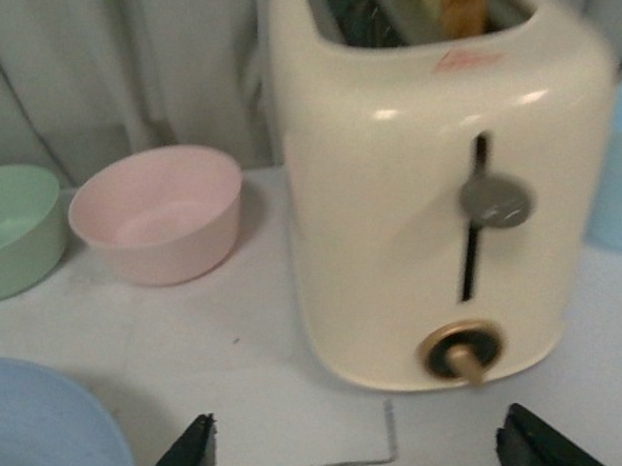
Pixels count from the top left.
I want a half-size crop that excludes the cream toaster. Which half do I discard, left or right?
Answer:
right
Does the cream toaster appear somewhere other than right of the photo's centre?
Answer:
no
